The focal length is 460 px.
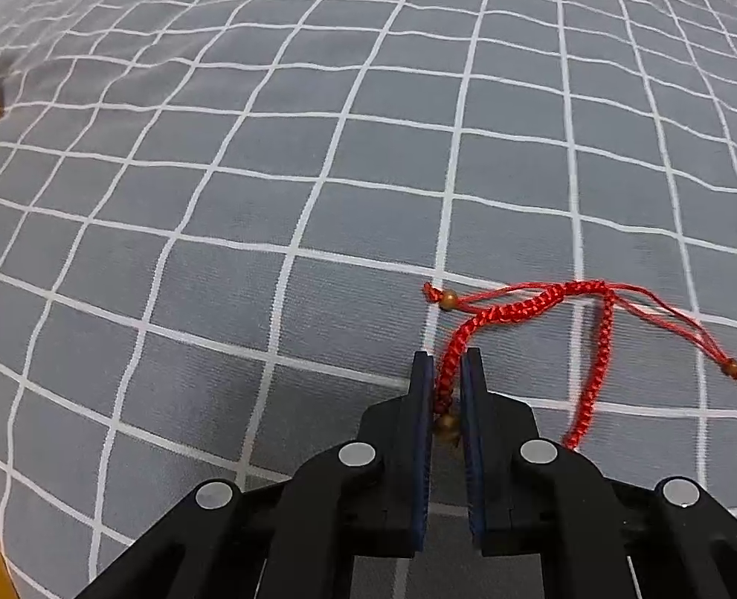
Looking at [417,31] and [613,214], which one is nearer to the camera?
[613,214]

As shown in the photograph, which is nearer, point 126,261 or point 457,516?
point 457,516

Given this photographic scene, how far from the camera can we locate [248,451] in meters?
0.132

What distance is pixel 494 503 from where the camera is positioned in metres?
0.066

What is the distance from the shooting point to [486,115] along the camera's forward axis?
0.186 metres

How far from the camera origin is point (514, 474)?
7.0cm

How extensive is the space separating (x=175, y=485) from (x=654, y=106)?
0.272 m

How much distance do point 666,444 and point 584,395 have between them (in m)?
0.035

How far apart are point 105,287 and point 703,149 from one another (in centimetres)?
28.1

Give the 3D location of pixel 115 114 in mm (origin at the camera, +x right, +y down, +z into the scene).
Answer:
(-141, -94, 205)

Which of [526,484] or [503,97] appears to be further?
[503,97]

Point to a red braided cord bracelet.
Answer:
[538,300]

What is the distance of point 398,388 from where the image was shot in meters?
0.137

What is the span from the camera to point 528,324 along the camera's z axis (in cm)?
14.3

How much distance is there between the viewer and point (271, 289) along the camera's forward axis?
0.154 meters

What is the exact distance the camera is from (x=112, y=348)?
0.147 meters

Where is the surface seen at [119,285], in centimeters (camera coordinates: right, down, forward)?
(-9.7, -0.3, 15.8)

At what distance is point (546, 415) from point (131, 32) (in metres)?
0.326
